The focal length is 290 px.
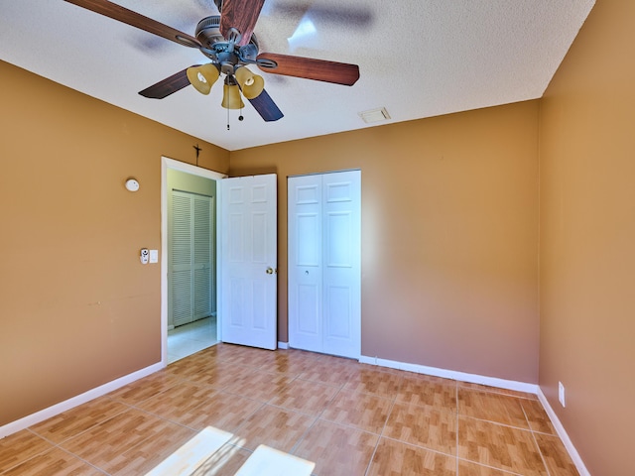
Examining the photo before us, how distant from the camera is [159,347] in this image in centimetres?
296

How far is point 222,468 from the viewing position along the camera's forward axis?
1668 mm

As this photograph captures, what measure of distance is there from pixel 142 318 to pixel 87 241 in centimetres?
88

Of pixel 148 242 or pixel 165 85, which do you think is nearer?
pixel 165 85

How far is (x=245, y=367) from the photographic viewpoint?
302 cm

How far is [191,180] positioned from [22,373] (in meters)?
3.20

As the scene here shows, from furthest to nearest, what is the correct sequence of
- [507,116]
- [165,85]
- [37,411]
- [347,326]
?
[347,326] → [507,116] → [37,411] → [165,85]

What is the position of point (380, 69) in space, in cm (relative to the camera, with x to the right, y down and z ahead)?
(44, -118, 204)

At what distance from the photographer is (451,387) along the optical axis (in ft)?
8.55

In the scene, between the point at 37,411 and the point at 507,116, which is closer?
the point at 37,411

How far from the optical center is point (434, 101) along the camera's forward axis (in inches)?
98.6

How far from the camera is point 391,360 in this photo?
2990mm

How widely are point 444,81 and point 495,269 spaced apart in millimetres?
1634

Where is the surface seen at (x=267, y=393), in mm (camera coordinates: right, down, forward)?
(-431, 1337, 2502)

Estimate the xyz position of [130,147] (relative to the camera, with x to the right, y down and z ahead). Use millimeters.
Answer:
(-1745, -847, 2711)

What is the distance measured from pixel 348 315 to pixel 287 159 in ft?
6.52

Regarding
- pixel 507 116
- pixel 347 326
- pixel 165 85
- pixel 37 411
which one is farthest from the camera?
pixel 347 326

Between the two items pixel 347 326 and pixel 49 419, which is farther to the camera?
pixel 347 326

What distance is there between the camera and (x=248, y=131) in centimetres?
321

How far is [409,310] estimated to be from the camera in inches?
114

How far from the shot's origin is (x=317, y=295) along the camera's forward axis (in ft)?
11.1

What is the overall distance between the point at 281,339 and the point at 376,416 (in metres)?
1.65

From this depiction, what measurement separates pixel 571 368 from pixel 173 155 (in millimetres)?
3770
